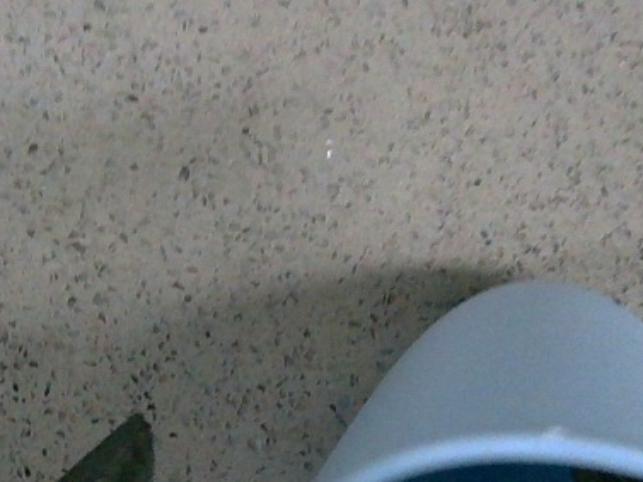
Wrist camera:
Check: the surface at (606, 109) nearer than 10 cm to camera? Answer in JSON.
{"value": false}
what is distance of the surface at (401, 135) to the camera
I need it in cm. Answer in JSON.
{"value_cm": 19.9}
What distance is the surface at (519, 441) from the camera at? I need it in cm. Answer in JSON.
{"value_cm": 7.4}
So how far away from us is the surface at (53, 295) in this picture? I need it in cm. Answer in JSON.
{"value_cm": 17.1}
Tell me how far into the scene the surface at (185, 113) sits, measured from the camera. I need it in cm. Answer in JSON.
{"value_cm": 18.9}
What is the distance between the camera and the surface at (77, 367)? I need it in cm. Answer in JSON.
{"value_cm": 16.8}
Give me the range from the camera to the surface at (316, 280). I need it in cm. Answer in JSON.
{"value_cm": 18.5}
